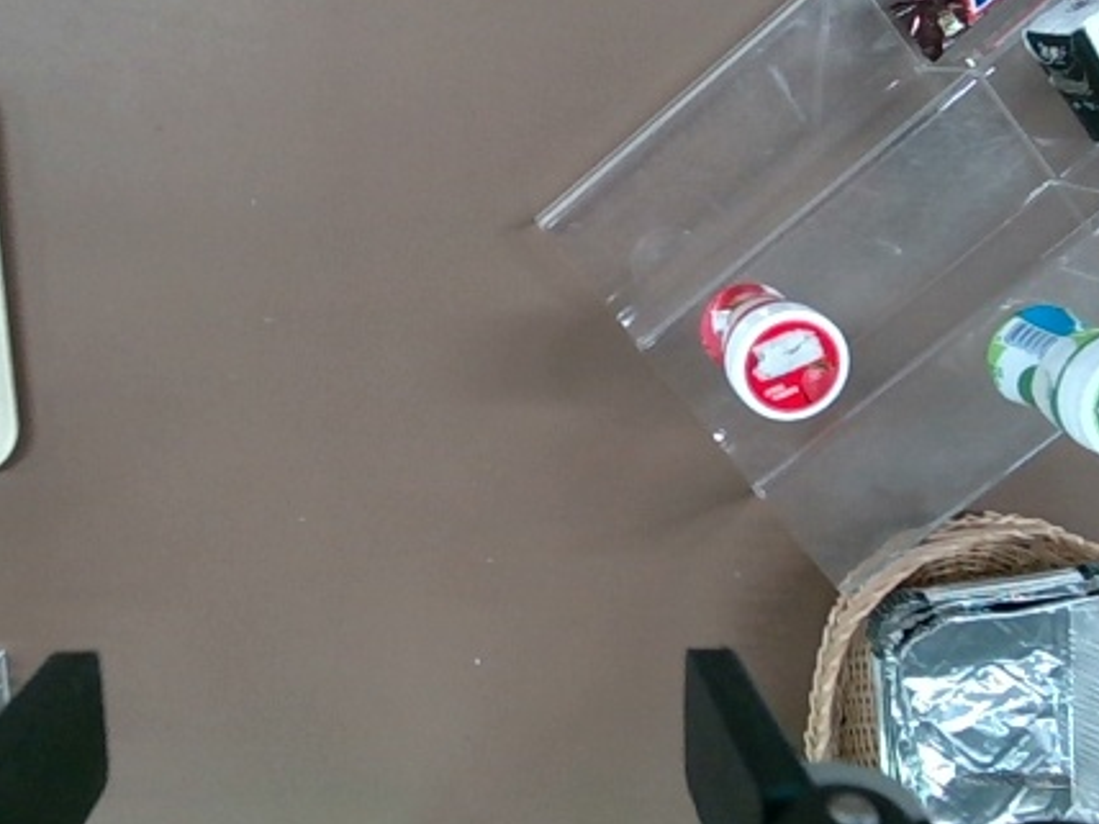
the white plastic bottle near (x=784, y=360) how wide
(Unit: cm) 4.8
